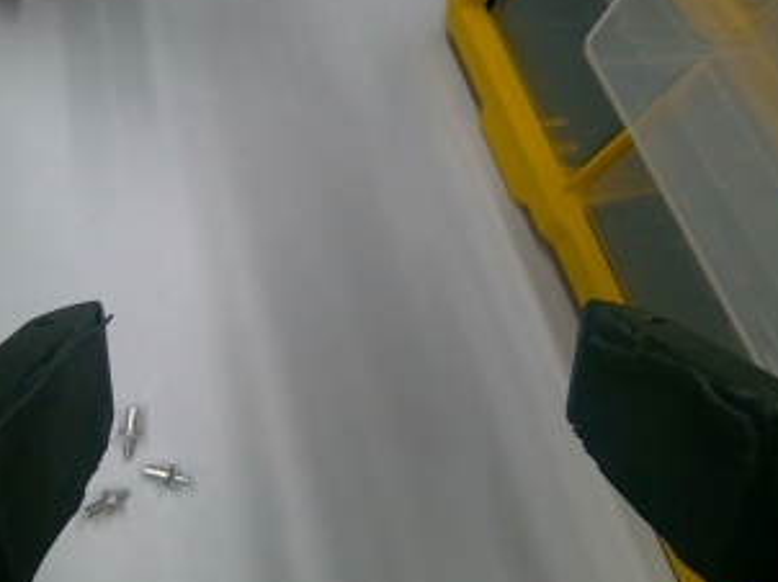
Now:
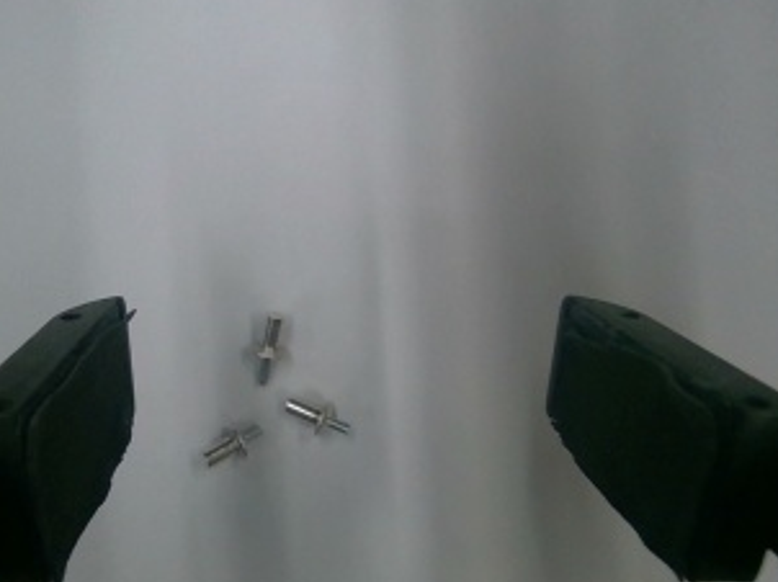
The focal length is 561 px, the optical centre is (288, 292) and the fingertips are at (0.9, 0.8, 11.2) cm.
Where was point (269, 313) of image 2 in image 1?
[131, 406]
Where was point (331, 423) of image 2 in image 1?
[177, 478]
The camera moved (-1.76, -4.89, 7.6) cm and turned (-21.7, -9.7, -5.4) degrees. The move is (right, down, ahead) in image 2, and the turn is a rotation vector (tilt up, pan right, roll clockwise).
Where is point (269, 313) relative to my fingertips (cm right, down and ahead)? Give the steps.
Same point in image 1: (131, 406)
Lens distortion: small
With the camera's turn undone = (131, 406) rotated by (21.7, 9.7, 5.4) degrees = (231, 180)
Disparity in y = 180 - 313 = -133 px
Pixels from centre = 180 - 292 = -112 px
Depth = (focal length * move down - pixels from centre * move ahead) / disparity = (561 * (-4.89) - (-112) * 7.6) / (-133) = (-2743.29 - (-851.2)) / (-133) = -1892.09 / (-133) = 14.2 cm
Right of the camera = (x - centre x) * depth / focal length = (269 - 288) * 14.2 / 561 = -0.5 cm
Down from the camera = (y - centre y) * depth / focal length = (313 - 292) * 14.2 / 561 = 0.5 cm
Offset = (right, down, depth) - fingertips = (-0.5, 0.5, 14.2) - (0.9, 0.8, 11.2) = (-1.4, -0.3, 3.0) cm
Between the fingers? no
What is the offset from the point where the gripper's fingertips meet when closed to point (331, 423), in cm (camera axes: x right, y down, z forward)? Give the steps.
Same point in image 1: (177, 478)
Lens distortion: small
With the camera's turn undone = (177, 478) rotated by (21.7, 9.7, 5.4) degrees = (271, 251)
Disparity in y = 251 - 423 = -172 px
Pixels from centre = 251 - 292 = -41 px
Depth = (focal length * move down - pixels from centre * move ahead) / disparity = (561 * (-4.89) - (-41) * 7.6) / (-172) = (-2743.29 - (-311.6)) / (-172) = -2431.69 / (-172) = 14.1 cm
Right of the camera = (x - centre x) * depth / focal length = (331 - 288) * 14.1 / 561 = 1.1 cm
Down from the camera = (y - centre y) * depth / focal length = (423 - 292) * 14.1 / 561 = 3.3 cm
Offset = (right, down, depth) - fingertips = (1.1, 3.3, 14.1) - (0.9, 0.8, 11.2) = (0.2, 2.5, 2.9) cm
Between the fingers? no
